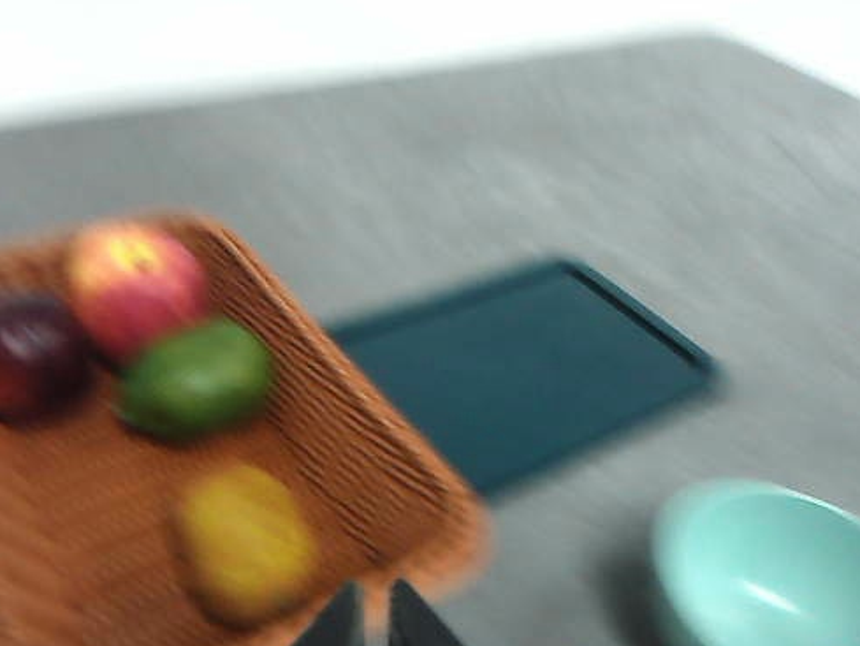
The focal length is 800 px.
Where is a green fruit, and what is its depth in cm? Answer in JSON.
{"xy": [196, 381], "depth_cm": 39.5}
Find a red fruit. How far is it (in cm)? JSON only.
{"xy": [132, 282], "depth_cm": 41.4}
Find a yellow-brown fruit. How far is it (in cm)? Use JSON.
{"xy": [245, 541], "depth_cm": 32.8}
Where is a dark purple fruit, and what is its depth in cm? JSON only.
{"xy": [23, 354], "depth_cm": 39.0}
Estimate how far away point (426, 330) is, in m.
0.54
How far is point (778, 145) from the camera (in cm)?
83.7
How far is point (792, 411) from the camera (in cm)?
51.6
